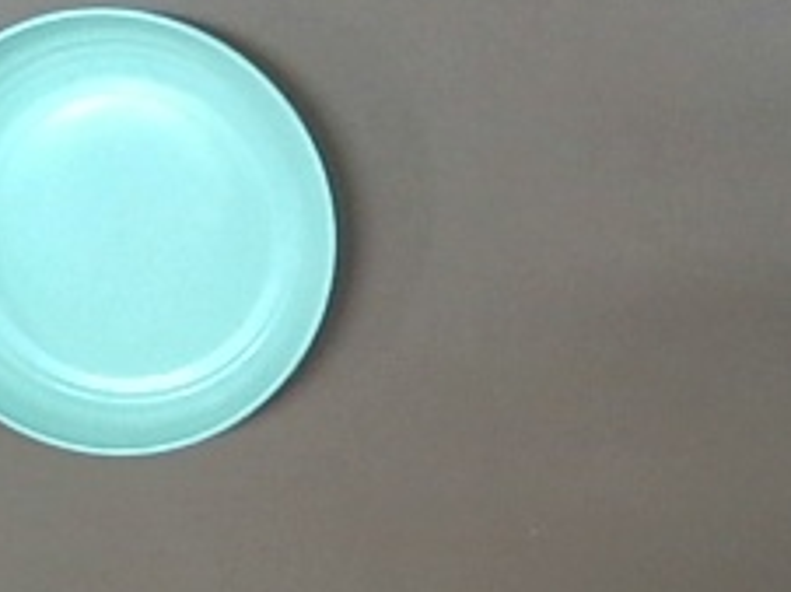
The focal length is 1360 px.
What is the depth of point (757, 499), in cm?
63.0
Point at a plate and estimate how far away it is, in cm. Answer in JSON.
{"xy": [106, 197], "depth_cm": 61.1}
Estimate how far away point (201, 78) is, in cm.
59.5
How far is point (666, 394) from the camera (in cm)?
62.2
